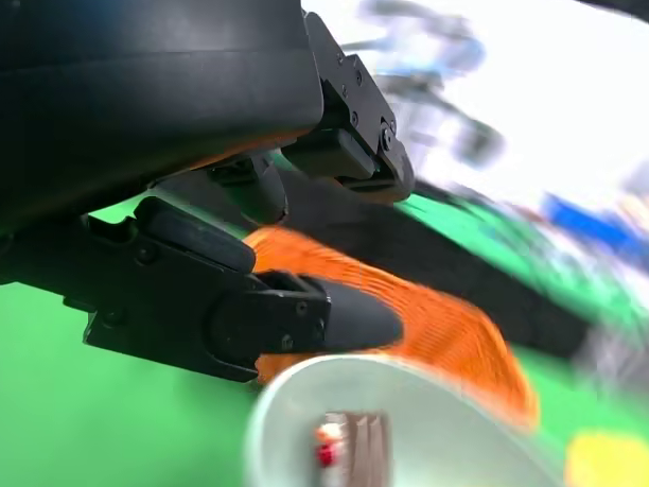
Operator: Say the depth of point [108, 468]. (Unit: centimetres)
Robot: 25.7 cm
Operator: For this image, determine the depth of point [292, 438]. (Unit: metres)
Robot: 0.260 m
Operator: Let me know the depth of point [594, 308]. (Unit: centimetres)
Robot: 98.5 cm
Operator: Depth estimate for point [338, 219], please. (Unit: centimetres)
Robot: 102.3 cm
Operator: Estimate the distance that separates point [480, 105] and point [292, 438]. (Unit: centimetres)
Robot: 96.5 cm
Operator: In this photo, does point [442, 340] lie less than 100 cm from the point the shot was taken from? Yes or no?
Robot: yes
